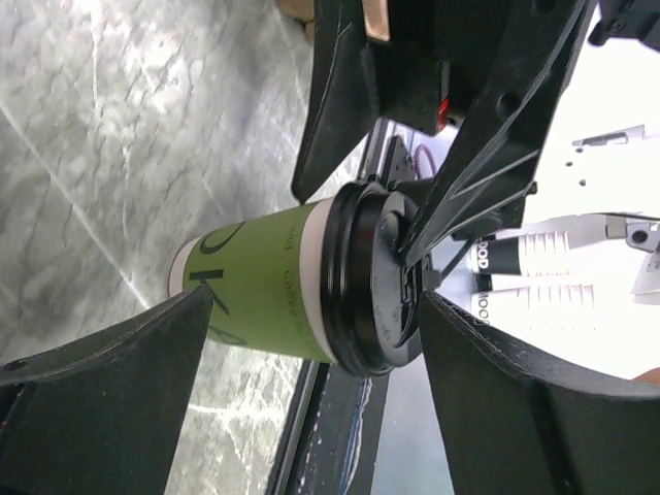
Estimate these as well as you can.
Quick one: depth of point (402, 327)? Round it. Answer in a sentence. Along the camera's viewing axis, point (402, 327) is 18 centimeters out.
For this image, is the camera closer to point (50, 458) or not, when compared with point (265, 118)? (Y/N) Y.
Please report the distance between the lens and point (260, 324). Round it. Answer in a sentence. Point (260, 324) appears at a camera distance of 18 centimeters.
